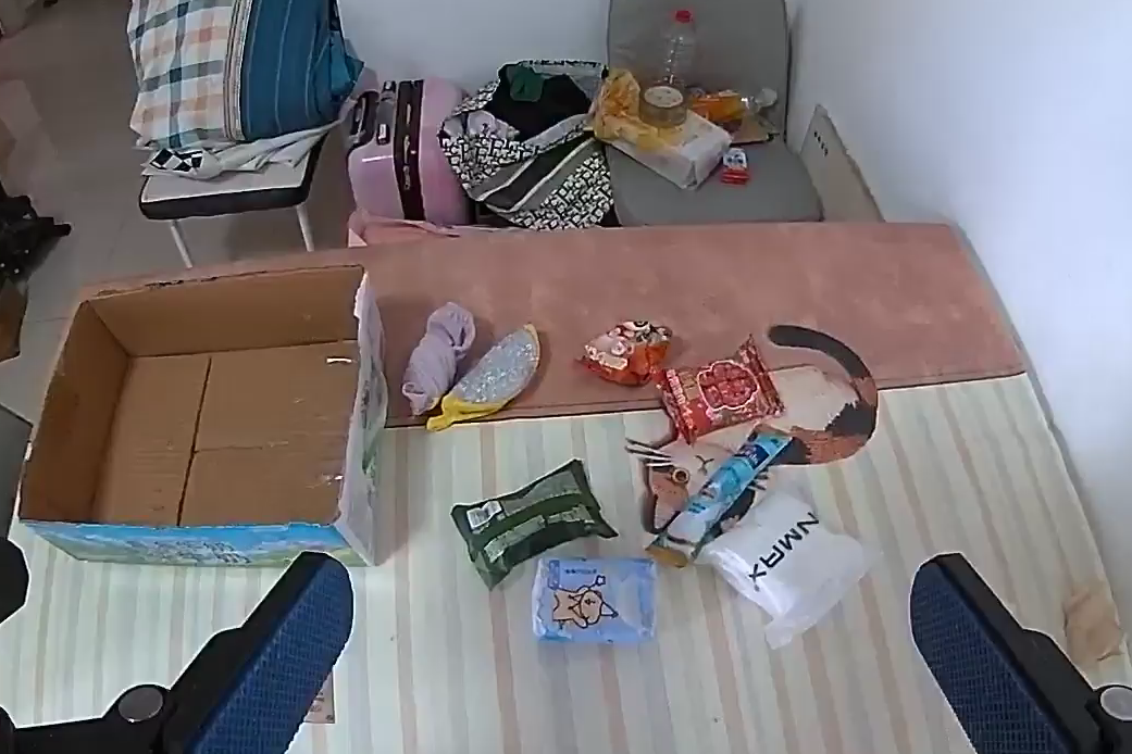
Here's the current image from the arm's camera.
If the white pouch near x=788, y=562 and the rolled lilac sock near x=435, y=353 traded places, would the rolled lilac sock near x=435, y=353 then be on the left or right of the white pouch near x=788, y=562 in the photo?
Options: right | left
Answer:
right
From the camera's viewpoint, would 'go right of the glittery yellow-edged pouch near x=493, y=377' be a good hint for finding the blue tube?
Options: no | yes
Answer:
yes
If y counts upward from the bottom of the image, does max(y of the rolled lilac sock near x=435, y=353, y of the blue tube) equal the y of the rolled lilac sock near x=435, y=353?
Options: yes | no
Answer:
yes
